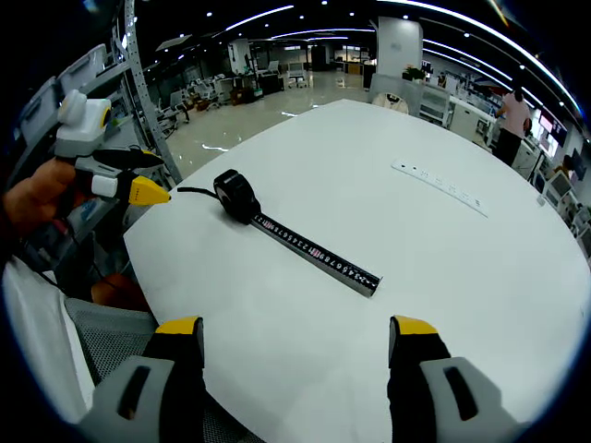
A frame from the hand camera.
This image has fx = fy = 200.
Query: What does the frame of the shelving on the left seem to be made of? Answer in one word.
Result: Metal
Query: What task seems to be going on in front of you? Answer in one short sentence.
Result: Someone seems to be handling a tape measure with grippers.
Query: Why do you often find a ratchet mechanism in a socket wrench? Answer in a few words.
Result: To turn fasteners without repositioning
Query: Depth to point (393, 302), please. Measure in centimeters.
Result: 23.6
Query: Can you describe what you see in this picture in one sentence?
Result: A black tape measure lies partly extended on a white table beside a flat white strip, with a hand-held gripper on the left and a large office space behind.
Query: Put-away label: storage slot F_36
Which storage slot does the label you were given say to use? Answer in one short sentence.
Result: The label says to use storage slot F_36.
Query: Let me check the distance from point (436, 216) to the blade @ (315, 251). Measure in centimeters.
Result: 26.5
